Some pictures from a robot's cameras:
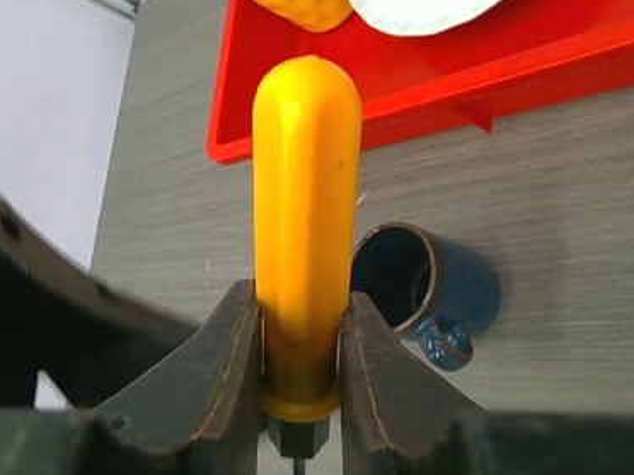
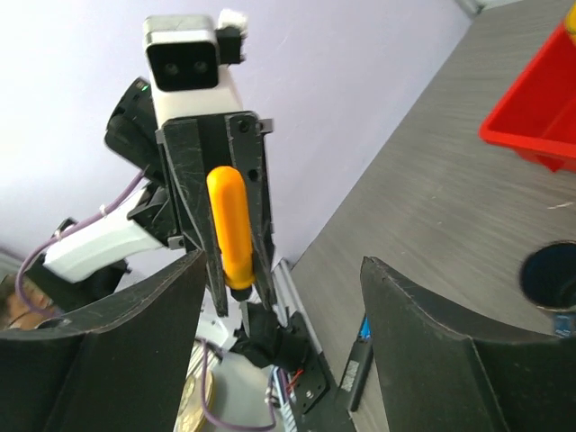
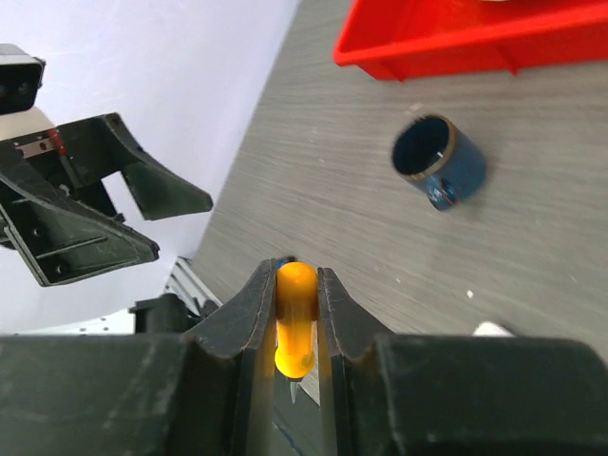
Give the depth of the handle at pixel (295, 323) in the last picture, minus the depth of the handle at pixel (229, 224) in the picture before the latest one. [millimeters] -36 mm
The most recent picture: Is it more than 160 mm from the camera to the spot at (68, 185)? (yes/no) yes
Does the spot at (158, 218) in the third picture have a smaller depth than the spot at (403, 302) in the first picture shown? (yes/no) yes
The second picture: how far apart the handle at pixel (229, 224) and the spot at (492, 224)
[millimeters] 404 mm
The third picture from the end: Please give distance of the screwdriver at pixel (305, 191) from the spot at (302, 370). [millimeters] 37 mm
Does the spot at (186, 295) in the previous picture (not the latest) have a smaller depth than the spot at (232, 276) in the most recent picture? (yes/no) yes
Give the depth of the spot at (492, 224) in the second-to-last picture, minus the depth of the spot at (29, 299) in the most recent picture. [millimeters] -265 mm
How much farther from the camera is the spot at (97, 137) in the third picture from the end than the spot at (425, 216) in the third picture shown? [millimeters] 481 mm
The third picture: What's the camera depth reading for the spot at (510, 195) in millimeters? 338 mm
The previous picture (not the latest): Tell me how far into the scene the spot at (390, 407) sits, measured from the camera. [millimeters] 103 mm
